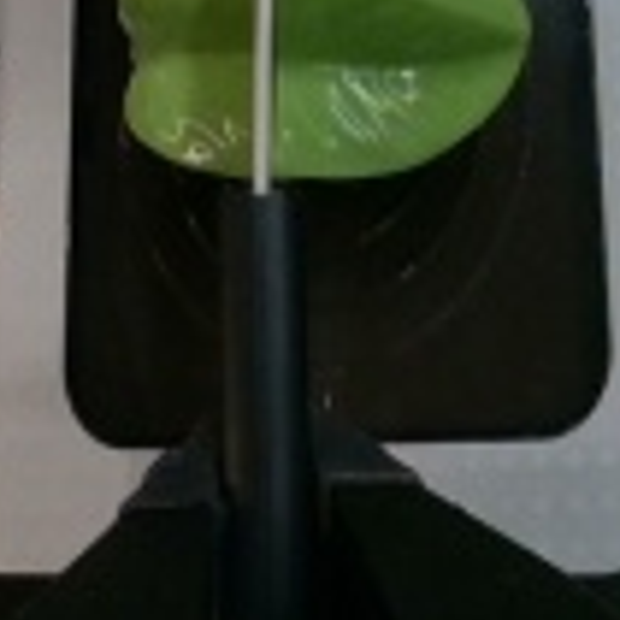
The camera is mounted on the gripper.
How far is pixel <552, 439> located from pixel <363, 404>?
A) 3.9 centimeters B) 2.2 centimeters
Answer: A)
What's the straight distance from pixel <516, 115> over to pixel <38, 215>?
A) 10.8 centimeters B) 5.4 centimeters
Answer: A)
Camera-to-pixel <445, 398> range?
A) 20.0 centimeters B) 31.2 centimeters
Answer: A)
what depth is pixel <38, 215> at
A) 42.1 centimeters B) 20.8 centimeters C) 85.4 centimeters
Answer: B)
